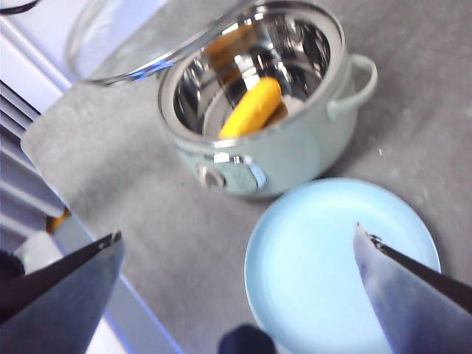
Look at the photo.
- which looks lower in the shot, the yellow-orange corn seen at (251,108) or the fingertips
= the fingertips
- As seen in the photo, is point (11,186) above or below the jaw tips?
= above
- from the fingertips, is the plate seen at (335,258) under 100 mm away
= no
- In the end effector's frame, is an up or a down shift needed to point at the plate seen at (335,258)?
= down
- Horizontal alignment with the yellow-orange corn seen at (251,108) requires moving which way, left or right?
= right
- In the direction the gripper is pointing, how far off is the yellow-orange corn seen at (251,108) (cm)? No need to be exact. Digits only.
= 31
